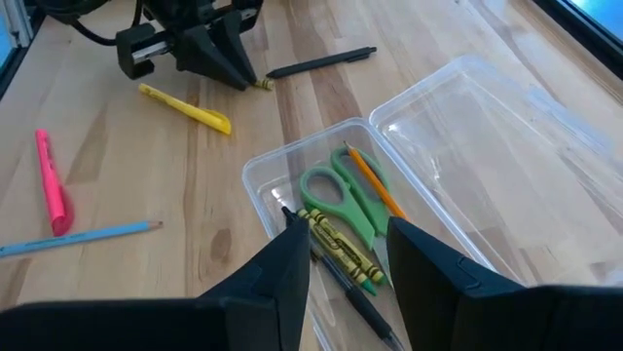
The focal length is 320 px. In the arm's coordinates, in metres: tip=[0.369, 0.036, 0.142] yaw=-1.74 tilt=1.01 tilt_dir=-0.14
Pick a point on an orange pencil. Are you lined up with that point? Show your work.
Orange pencil: pixel (353, 152)
Where the gripper would land if lowered straight down: (342, 328)
Offset right in the image: about 0.018 m
Offset up in the image: about 0.155 m
Image right, in the arm's axes = (cos(yaw), sin(yaw)) = (cos(-1.74), sin(-1.74)) = (-0.168, -0.986)
Image up, in the arm's axes = (-sin(yaw), cos(yaw)) = (0.986, -0.168)
Move = offset right * image right + offset up * image up = 0.018 * (-0.168, -0.986) + 0.155 * (0.986, -0.168) = (0.150, -0.044) m
New position = tip + move = (0.369, 0.036) + (0.150, -0.044) = (0.519, -0.008) m
Length of the move = sqrt(0.150^2 + (-0.044)^2) = 0.156 m
Lined up (within 0.02 m)? 0.156 >= 0.02, so no
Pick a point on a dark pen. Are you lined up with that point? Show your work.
Dark pen: pixel (355, 296)
Where the gripper would land if lowered straight down: (342, 328)
Offset right in the image: about 0.010 m
Offset up in the image: about 0.020 m
Image right, in the arm's axes = (cos(yaw), sin(yaw)) = (cos(-1.74), sin(-1.74)) = (-0.168, -0.986)
Image up, in the arm's axes = (-sin(yaw), cos(yaw)) = (0.986, -0.168)
Move = offset right * image right + offset up * image up = 0.010 * (-0.168, -0.986) + 0.020 * (0.986, -0.168) = (0.018, -0.013) m
New position = tip + move = (0.369, 0.036) + (0.018, -0.013) = (0.387, 0.023) m
Length of the move = sqrt(0.018^2 + (-0.013)^2) = 0.022 m
Lined up (within 0.02 m)? 0.022 >= 0.02, so no
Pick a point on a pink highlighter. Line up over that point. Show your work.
Pink highlighter: pixel (56, 199)
Where the gripper would land if lowered straight down: (342, 328)
Offset right in the image: about -0.251 m
Offset up in the image: about 0.104 m
Image right, in the arm's axes = (cos(yaw), sin(yaw)) = (cos(-1.74), sin(-1.74)) = (-0.168, -0.986)
Image up, in the arm's axes = (-sin(yaw), cos(yaw)) = (0.986, -0.168)
Move = offset right * image right + offset up * image up = -0.251 * (-0.168, -0.986) + 0.104 * (0.986, -0.168) = (0.145, 0.230) m
New position = tip + move = (0.369, 0.036) + (0.145, 0.230) = (0.514, 0.266) m
Length of the move = sqrt(0.145^2 + 0.230^2) = 0.272 m
Lined up before moving (within 0.02 m)? 0.272 >= 0.02, so no
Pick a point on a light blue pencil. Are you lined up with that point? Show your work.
Light blue pencil: pixel (16, 249)
Where the gripper would land if lowered straight down: (342, 328)
Offset right in the image: about -0.271 m
Offset up in the image: about 0.061 m
Image right, in the arm's axes = (cos(yaw), sin(yaw)) = (cos(-1.74), sin(-1.74)) = (-0.168, -0.986)
Image up, in the arm's axes = (-sin(yaw), cos(yaw)) = (0.986, -0.168)
Move = offset right * image right + offset up * image up = -0.271 * (-0.168, -0.986) + 0.061 * (0.986, -0.168) = (0.106, 0.257) m
New position = tip + move = (0.369, 0.036) + (0.106, 0.257) = (0.475, 0.293) m
Length of the move = sqrt(0.106^2 + 0.257^2) = 0.278 m
Lined up (within 0.02 m)? 0.278 >= 0.02, so no
